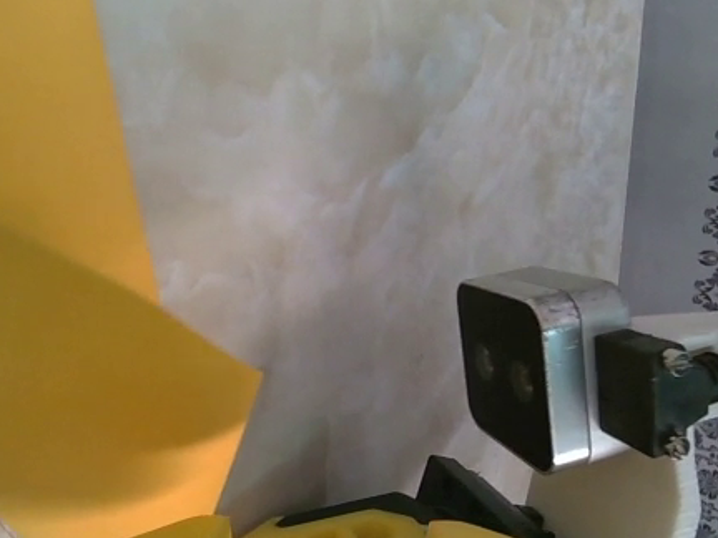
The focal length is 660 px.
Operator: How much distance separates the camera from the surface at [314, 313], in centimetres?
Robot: Estimated at 18 cm.
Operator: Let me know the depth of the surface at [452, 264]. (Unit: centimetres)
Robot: I'd say 25 cm.
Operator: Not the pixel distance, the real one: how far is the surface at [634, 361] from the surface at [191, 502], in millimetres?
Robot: roughly 100 mm
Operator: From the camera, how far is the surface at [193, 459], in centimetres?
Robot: Around 15 cm.
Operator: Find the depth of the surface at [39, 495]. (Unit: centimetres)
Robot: Its depth is about 11 cm.
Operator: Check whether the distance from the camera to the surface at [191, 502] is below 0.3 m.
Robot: yes
